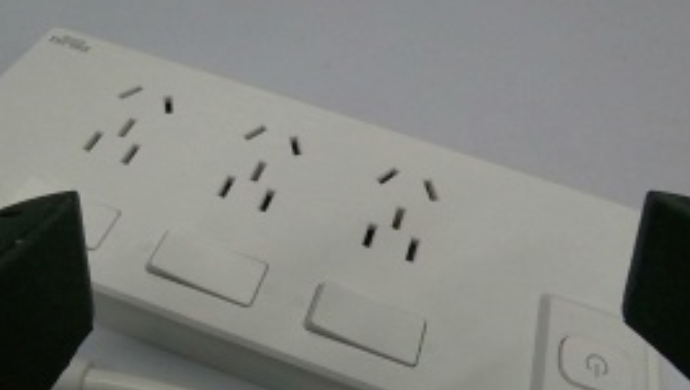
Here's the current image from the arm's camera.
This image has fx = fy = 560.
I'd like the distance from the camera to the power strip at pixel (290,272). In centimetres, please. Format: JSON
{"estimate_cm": 15.0}

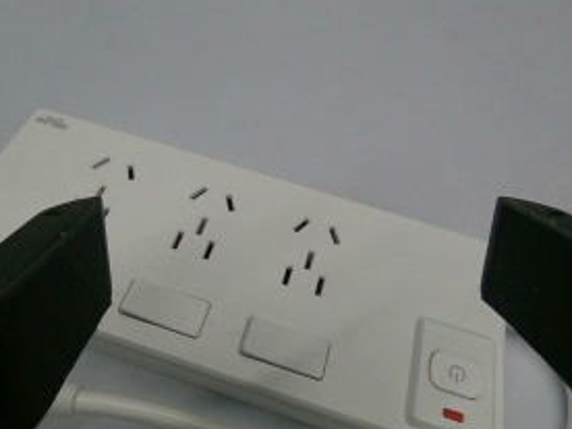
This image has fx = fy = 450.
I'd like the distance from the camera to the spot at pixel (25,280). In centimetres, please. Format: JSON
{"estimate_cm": 6.9}

